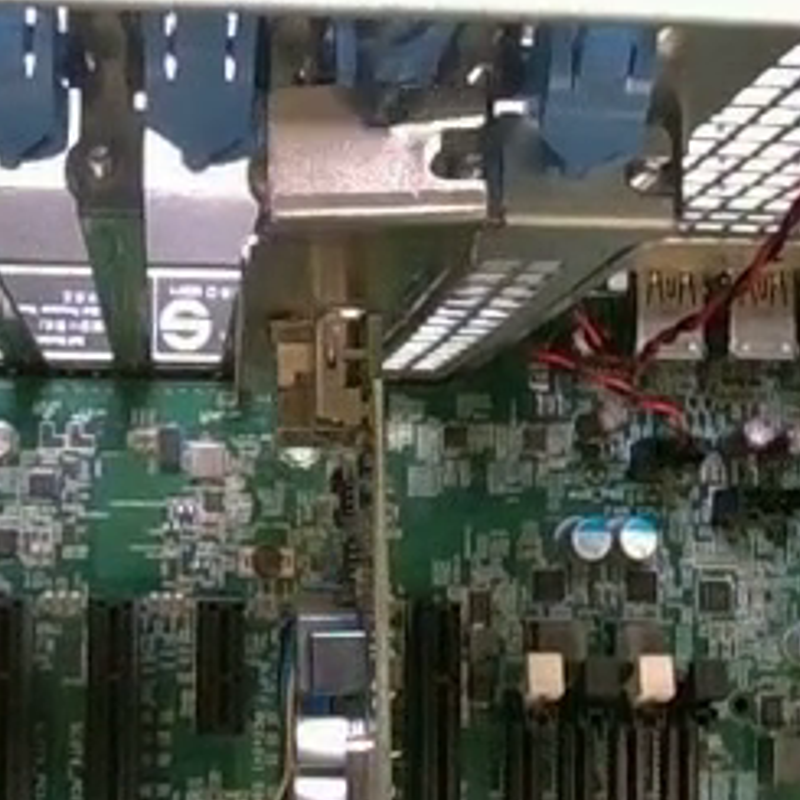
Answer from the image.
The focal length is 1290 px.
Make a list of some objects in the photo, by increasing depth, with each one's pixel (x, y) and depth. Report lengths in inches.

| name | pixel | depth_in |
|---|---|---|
| blue plastic clip | [200, 66] | 5.1 |
| blue plastic clip | [589, 86] | 5.2 |
| blue plastic clip | [383, 63] | 5.3 |

